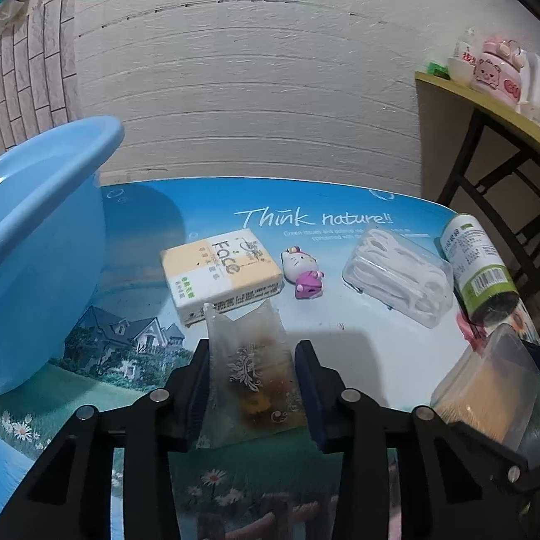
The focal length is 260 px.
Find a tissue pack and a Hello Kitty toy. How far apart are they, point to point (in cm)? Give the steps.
Tissue pack: at (220, 274), depth ≈ 13.7 cm
Hello Kitty toy: at (303, 270), depth ≈ 15.2 cm
Gap in the image plane ≈ 4.8 cm
Depth gap = 15.2 − 13.7 = 1.5 cm
Straight-line distance = √(gap in the image plane² + depth gap²) = √(4.8² + 1.5²) = 5.0 cm
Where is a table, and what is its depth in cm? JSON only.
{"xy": [339, 353], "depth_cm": 13.4}
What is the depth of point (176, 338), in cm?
13.6
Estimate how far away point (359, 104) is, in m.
0.499
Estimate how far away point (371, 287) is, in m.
0.159
